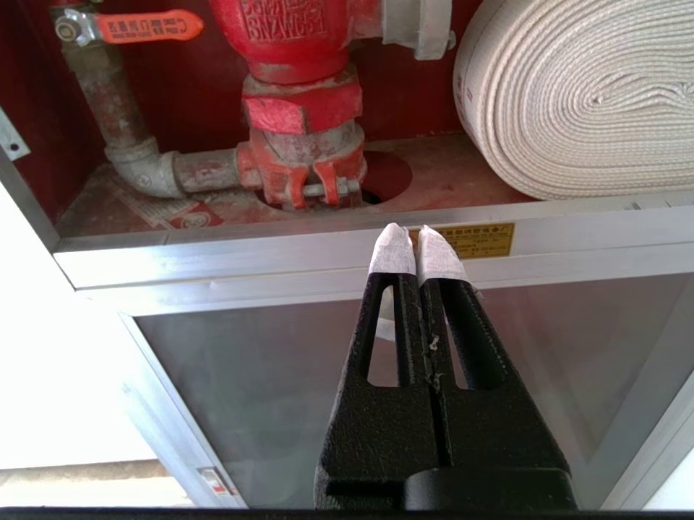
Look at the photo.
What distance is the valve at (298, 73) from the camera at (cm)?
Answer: 33.0 centimeters.
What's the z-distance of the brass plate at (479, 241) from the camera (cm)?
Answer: 36.0 centimeters.
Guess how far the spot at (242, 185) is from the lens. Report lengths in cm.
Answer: 41.5 centimeters.
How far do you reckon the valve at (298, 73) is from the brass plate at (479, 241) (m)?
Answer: 0.180 meters.
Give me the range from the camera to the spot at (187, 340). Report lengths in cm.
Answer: 44.5 centimeters.
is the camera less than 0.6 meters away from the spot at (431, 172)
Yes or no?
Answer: Yes.
